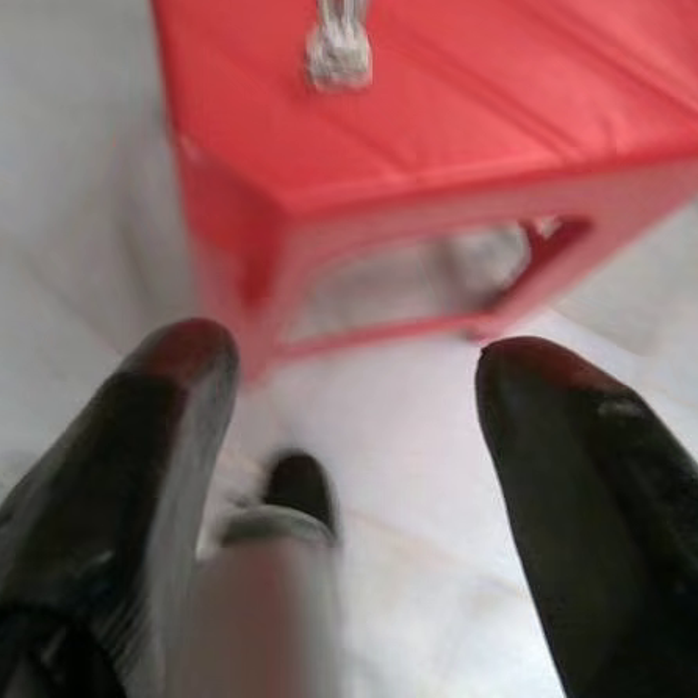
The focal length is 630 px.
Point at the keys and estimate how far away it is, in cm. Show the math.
Position in the image: (340, 28)
Edge pixels: (310, 28), (366, 28)
Apparent size = 366 − 310 = 56 px
Actual size ≈ 2.2 cm
Depth = focal length × actual size / apparent size = 630 × 2.2 / 56 = 24.8 cm
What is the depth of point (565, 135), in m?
0.249
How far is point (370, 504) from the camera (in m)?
0.638
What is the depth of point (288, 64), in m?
0.243
